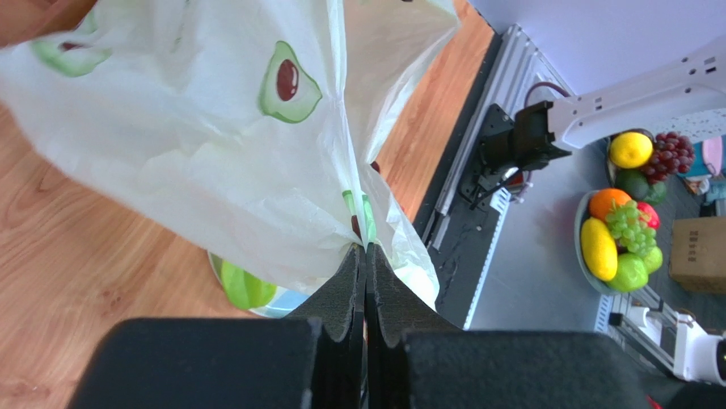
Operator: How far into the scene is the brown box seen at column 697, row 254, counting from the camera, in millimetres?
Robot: Roughly 2637 mm from the viewpoint.
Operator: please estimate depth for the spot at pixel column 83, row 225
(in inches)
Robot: 13.5 in.
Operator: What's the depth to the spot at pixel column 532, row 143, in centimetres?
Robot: Its depth is about 52.9 cm.
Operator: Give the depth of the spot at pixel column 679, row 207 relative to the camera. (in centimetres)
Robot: Somewhere near 291.3 cm.
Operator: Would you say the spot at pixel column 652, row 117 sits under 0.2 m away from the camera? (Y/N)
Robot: N
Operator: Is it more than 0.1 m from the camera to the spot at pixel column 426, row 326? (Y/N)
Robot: N
